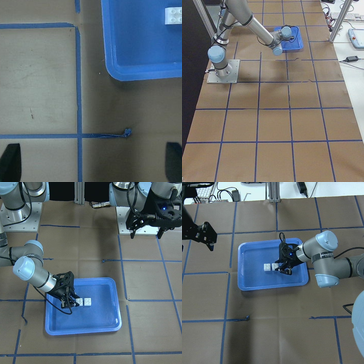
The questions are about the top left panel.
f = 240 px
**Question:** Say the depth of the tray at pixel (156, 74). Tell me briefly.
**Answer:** Around 46.9 cm.

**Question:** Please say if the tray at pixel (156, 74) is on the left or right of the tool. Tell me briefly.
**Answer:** I'm going with right.

